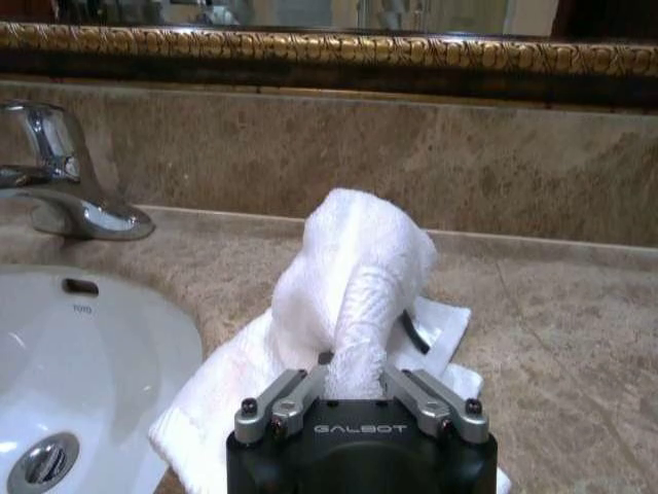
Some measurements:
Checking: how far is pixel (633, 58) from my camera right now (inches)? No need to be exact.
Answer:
Approximately 14 inches
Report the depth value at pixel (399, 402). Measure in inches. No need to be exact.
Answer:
Approximately 6 inches
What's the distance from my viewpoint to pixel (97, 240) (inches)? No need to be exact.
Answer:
Approximately 16 inches
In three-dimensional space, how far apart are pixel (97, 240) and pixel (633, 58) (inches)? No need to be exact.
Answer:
Approximately 25 inches
